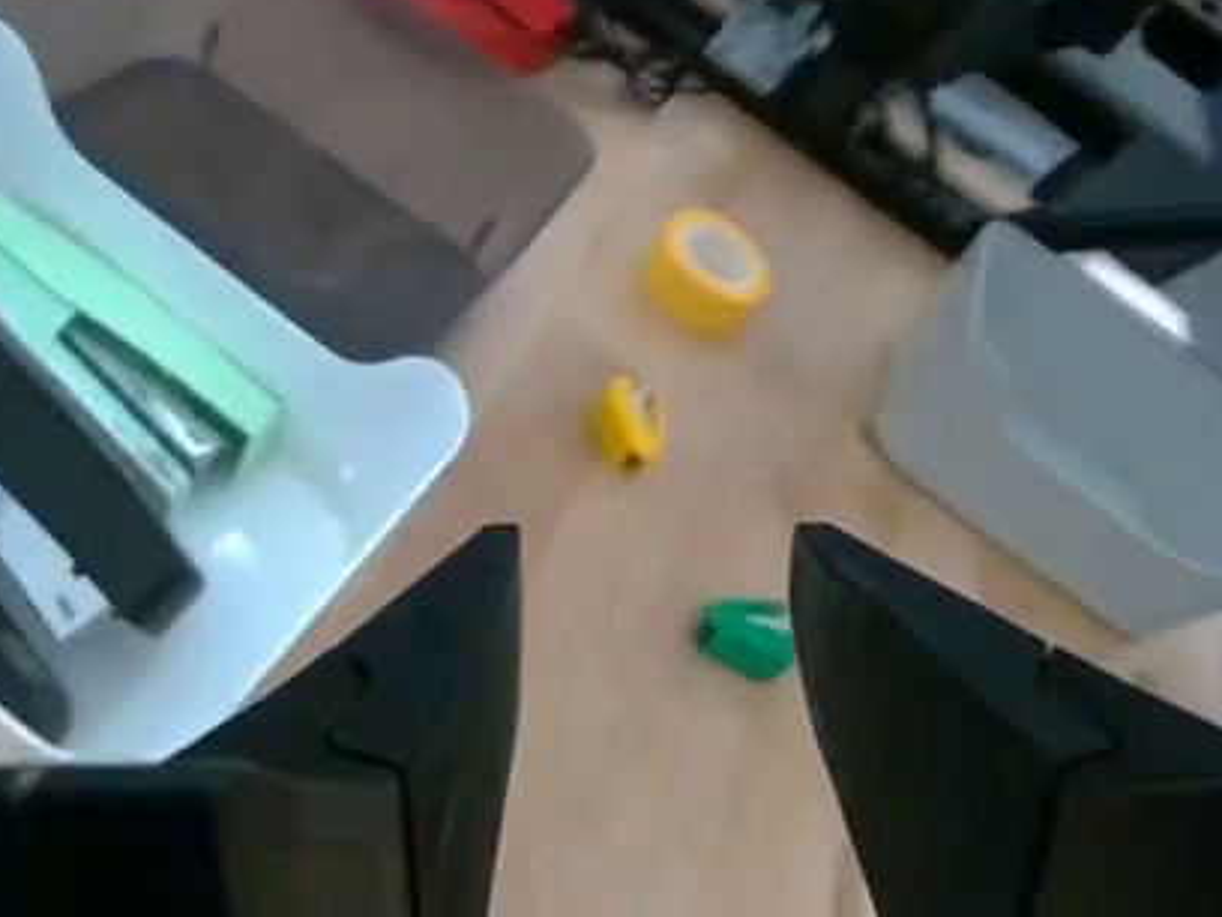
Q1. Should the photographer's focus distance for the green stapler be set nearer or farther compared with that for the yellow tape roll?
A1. nearer

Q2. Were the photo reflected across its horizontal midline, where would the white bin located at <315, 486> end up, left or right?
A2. left

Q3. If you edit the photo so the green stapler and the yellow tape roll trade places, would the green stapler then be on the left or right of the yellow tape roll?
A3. right

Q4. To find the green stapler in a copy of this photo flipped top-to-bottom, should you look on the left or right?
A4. left

